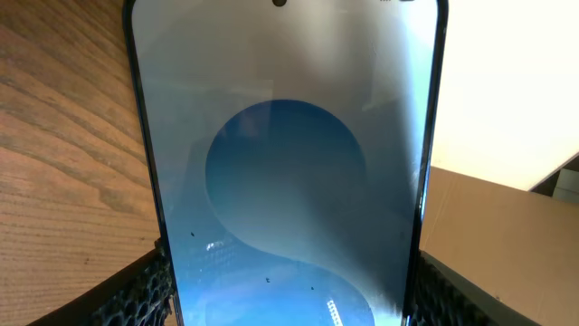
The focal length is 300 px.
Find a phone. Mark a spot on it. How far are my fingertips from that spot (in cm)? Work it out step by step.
Where the fingertips would meet: at (288, 267), depth ≈ 9.5 cm
Phone: at (286, 86), depth ≈ 7.0 cm
Ahead = object depth − fingertip depth = 7.0 − 9.5 = -2.5 cm
Right of the fingertips ≈ 0.0 cm
Down from the fingertips ≈ -5.2 cm
Straight-line distance = √(ahead² + right² + down²) = √((-2.5)² + 0.0² + (-5.2)²) = 5.8 cm
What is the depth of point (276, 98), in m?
0.071
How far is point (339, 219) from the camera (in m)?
0.080
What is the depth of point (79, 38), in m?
0.151
